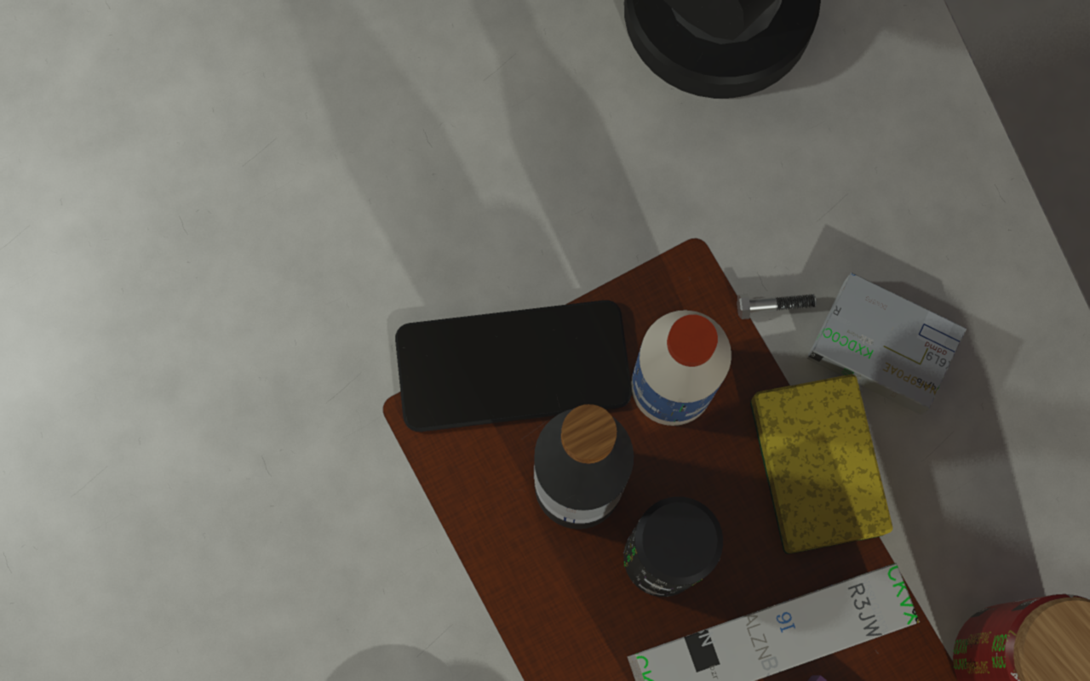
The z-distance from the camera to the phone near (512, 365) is 1.07 metres.
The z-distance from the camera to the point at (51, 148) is 1.11 metres.
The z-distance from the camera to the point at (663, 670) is 0.95 metres.
